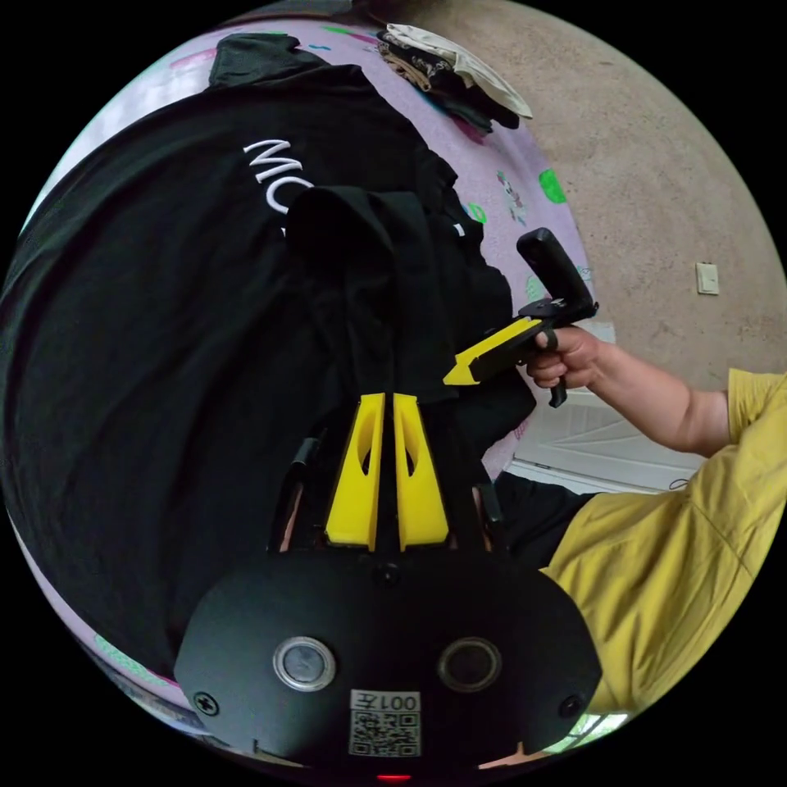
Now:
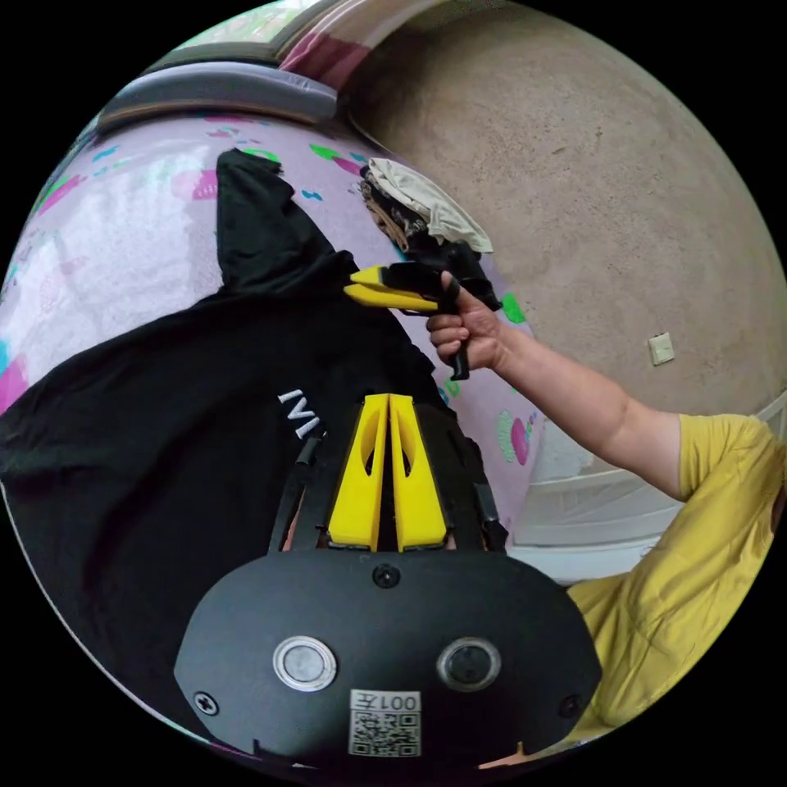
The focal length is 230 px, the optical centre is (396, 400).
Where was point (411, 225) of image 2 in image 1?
[434, 67]
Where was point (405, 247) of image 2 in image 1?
[427, 87]
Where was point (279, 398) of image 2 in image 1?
[245, 149]
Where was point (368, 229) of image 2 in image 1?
[383, 69]
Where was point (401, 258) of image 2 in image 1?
[421, 96]
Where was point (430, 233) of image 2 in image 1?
[456, 71]
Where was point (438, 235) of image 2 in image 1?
[466, 74]
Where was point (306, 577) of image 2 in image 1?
on the gripper
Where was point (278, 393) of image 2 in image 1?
[244, 145]
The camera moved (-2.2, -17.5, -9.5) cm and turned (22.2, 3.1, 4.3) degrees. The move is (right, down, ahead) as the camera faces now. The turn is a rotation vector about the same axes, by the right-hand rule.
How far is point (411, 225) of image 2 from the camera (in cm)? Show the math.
Match in image 1: (434, 67)
Lens distortion: too large to triangulate
Depth by eye ≈ 50.1 cm
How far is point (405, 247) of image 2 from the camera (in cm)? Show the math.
Match in image 1: (427, 87)
Lens distortion: too large to triangulate
Depth by eye ≈ 55.8 cm
